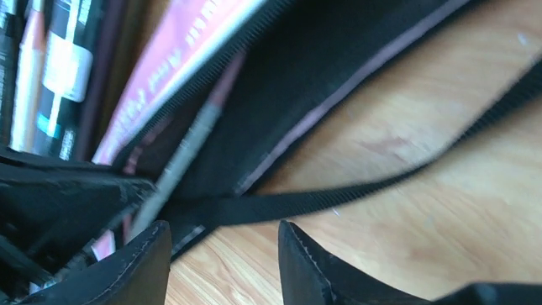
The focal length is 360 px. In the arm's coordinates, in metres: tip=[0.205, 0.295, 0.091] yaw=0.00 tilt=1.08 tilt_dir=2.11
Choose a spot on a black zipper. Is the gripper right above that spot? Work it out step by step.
Black zipper: pixel (224, 53)
Going straight down, the gripper lands at: (307, 216)
Offset right in the image ≈ 0.005 m (measured parallel to the ground, though from here the point appears left of the landing spot)
Offset up in the image ≈ 0.072 m
Image right, in the arm's axes = (cos(yaw), sin(yaw)) = (cos(0.00), sin(0.00)) = (1.000, 0.000)
Image up, in the arm's axes = (-sin(yaw), cos(yaw)) = (0.000, 1.000)
Move = offset right · image right + offset up · image up = 0.005 · (1.000, 0.000) + 0.072 · (0.000, 1.000) = (0.005, 0.072) m
New position = tip + move = (0.205, 0.295) + (0.005, 0.072) = (0.210, 0.367) m
Distance to move = √(0.005² + 0.072²) = 0.072 m
Lined up (within 0.02 m)? 0.072 ≥ 0.02, so no
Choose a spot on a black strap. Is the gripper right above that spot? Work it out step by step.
Black strap: pixel (214, 212)
Going straight down, the gripper lands at: (307, 216)
Offset right in the image ≈ -0.065 m
Offset up in the image ≈ -0.001 m
Image right, in the arm's axes = (cos(yaw), sin(yaw)) = (cos(0.00), sin(0.00)) = (1.000, 0.000)
Image up, in the arm's axes = (-sin(yaw), cos(yaw)) = (0.000, 1.000)
Move = offset right · image right + offset up · image up = -0.065 · (1.000, 0.000) + (-0.001) · (0.000, 1.000) = (-0.065, -0.001) m
New position = tip + move = (0.205, 0.295) + (-0.065, -0.001) = (0.140, 0.294) m
Distance to move = √((-0.065)² + (-0.001)²) = 0.065 m
Lined up (within 0.02 m)? 0.065 ≥ 0.02, so no
